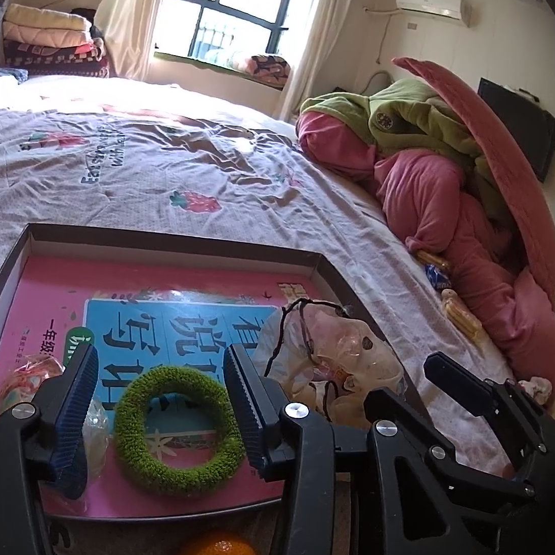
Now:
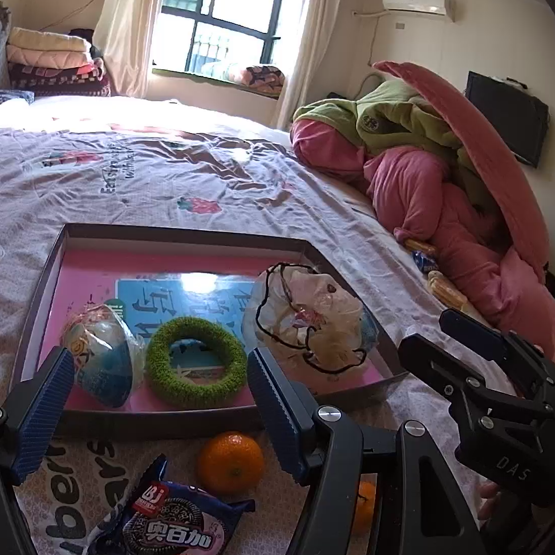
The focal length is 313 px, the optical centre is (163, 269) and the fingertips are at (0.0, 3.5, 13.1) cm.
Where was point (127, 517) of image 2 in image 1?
out of view
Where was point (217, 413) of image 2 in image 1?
[203, 517]
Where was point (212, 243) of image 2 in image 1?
[208, 252]
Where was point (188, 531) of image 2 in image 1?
out of view
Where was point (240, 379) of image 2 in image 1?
[236, 462]
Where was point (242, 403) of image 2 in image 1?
[237, 500]
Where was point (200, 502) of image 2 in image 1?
out of view
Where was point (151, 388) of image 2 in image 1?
[118, 466]
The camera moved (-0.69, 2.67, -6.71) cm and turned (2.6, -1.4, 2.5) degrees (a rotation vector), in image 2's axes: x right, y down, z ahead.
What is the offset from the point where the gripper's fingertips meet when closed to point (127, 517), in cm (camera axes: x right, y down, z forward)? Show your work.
Match in image 1: out of view, so can't triangulate
Depth by eye ≈ 11.6 cm
Right of the camera ≈ -1.7 cm
Down from the camera ≈ 12.1 cm
Offset = (right, down, depth) - fingertips = (-1.7, 12.1, 11.6) - (0.0, 3.5, 13.1) = (-1.7, 8.6, -1.5) cm
Would the fingertips close on that exact spot? no
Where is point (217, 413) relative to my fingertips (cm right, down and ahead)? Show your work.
Match in image 1: (203, 517)
Lens distortion: too large to triangulate
Depth by eye ≈ 16.2 cm
Right of the camera ≈ 3.1 cm
Down from the camera ≈ 8.1 cm
Offset = (right, down, depth) - fingertips = (3.1, 8.1, 16.2) - (0.0, 3.5, 13.1) = (3.1, 4.6, 3.1) cm
Would the fingertips close on that exact spot? no
